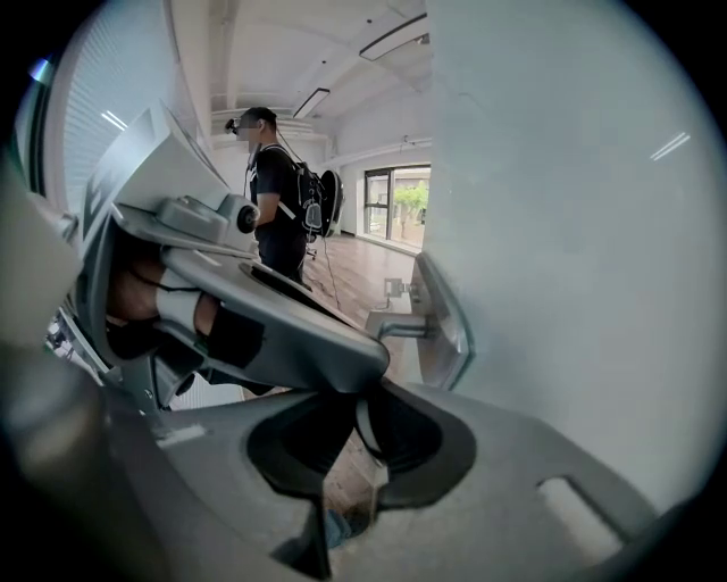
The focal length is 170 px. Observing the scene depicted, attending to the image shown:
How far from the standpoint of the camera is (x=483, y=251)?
0.390ft

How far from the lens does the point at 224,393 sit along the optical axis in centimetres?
73.1

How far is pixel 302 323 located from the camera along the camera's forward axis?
0.247 feet

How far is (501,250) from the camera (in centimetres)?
10.5

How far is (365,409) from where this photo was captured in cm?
9.5

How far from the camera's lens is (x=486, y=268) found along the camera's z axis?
11.5 centimetres
